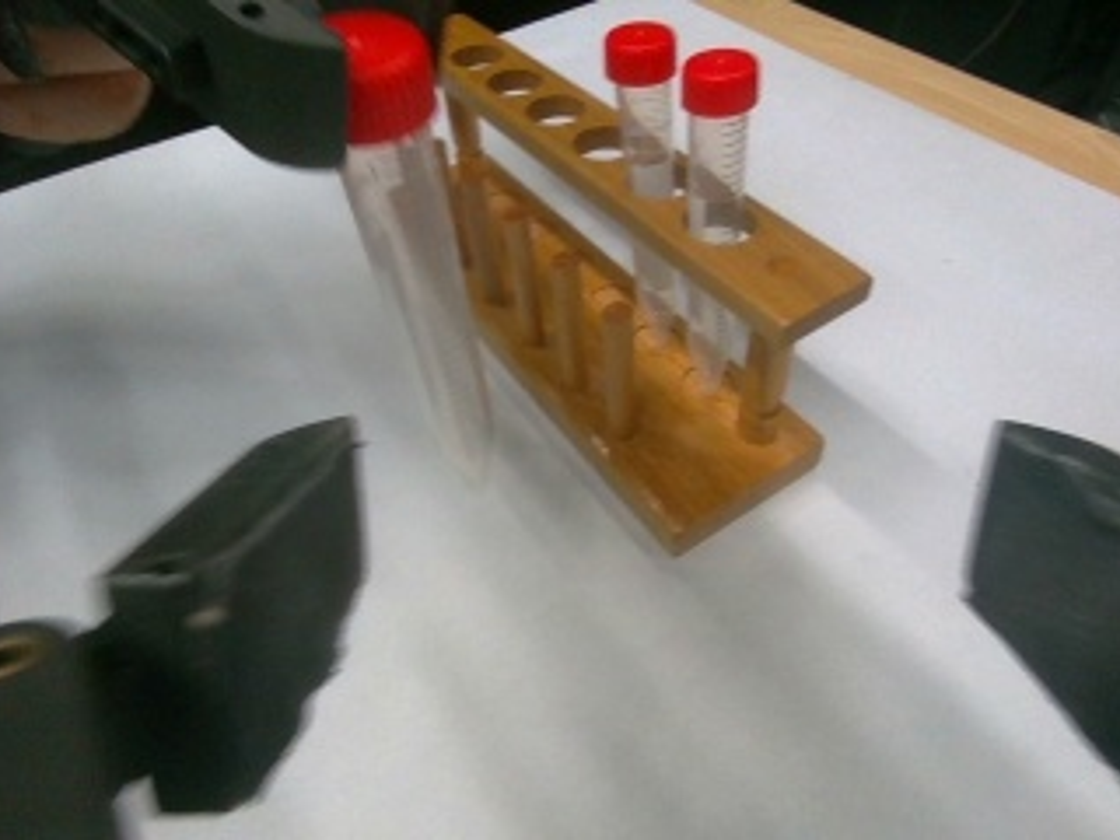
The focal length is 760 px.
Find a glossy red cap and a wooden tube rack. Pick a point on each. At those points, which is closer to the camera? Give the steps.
Glossy red cap: pixel (638, 47), depth ≈ 21.1 cm
Wooden tube rack: pixel (698, 449), depth ≈ 26.4 cm
Depths: 21.1 < 26.4
Closer: glossy red cap
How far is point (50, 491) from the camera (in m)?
0.28
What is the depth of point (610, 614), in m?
0.24
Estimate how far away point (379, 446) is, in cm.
29.0
